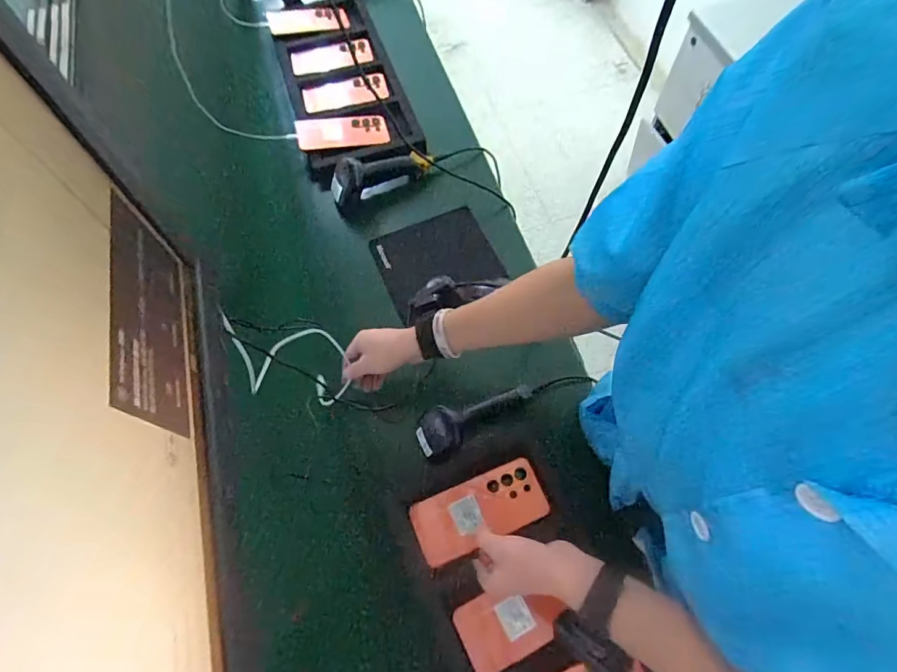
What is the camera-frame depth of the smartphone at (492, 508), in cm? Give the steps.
Edge pixels: (417, 540), (539, 482)
True size across the line of sight ≈ 17.2 cm
Apparent size = √((539 - 417)² + (540 - 482)²) = 135 px
Focal length ≈ 450 px
Distance from the camera = focal length · true size / apparent size = 450 · 17.2 / 135 = 57.3 cm
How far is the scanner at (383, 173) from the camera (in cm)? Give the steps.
Edge pixels: (334, 203), (426, 157)
True size across the line of sight ≈ 18.7 cm
Apparent size = √((426 - 334)² + (203 - 157)²) = 103 px
Distance from the camera = focal length · true size / apparent size = 450 · 18.7 / 103 = 81.7 cm
